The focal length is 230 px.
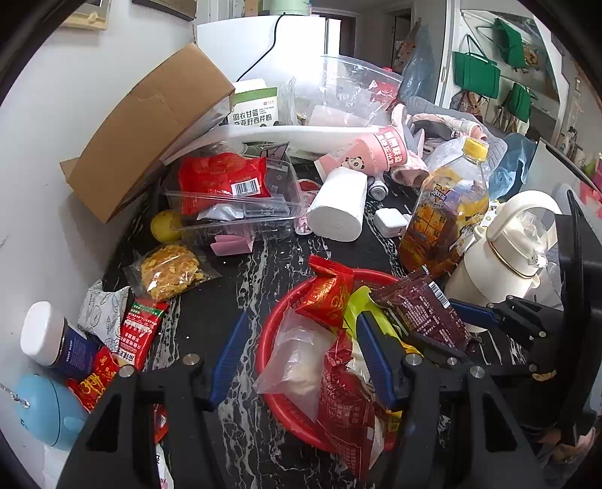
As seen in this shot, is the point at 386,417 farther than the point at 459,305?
No

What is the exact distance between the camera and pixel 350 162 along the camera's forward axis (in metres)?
0.394

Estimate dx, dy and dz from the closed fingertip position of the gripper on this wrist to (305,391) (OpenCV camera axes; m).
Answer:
(0.005, 0.067, 0.019)

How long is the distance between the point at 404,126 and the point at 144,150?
1.739 ft

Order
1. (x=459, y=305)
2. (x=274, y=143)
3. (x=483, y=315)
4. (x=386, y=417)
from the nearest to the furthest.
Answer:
(x=386, y=417), (x=483, y=315), (x=459, y=305), (x=274, y=143)

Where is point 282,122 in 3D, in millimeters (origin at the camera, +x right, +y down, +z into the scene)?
(-43, -325, 503)

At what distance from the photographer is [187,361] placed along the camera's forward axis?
0.074 m

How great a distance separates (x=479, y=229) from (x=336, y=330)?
0.201 m

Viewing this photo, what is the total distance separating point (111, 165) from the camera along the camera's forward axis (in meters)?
0.185

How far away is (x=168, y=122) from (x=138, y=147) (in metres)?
0.044

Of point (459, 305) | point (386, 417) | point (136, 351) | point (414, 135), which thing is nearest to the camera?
point (386, 417)

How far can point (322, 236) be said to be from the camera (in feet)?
1.146

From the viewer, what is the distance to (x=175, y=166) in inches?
11.37

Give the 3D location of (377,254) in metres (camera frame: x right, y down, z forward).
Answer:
(0.116, 0.000, 0.330)

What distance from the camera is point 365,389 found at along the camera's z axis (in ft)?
0.354

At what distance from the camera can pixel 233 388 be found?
200mm

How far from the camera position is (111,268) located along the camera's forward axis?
0.300 metres

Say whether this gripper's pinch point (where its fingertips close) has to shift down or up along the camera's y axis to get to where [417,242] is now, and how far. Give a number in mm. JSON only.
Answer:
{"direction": "up", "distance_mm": 51}

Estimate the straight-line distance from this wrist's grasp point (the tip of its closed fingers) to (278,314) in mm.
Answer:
75

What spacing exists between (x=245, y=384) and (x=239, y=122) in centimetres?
49.9

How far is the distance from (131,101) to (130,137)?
0.141 feet

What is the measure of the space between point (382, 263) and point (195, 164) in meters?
0.318

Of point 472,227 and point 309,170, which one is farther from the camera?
point 309,170

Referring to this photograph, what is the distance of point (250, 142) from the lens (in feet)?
1.381

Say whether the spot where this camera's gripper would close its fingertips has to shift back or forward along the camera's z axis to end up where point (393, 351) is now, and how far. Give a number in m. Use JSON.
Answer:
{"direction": "back", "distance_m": 0.050}

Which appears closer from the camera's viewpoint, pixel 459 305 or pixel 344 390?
pixel 344 390

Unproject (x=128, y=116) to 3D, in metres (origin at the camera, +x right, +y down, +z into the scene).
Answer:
(-0.187, -0.150, 0.165)
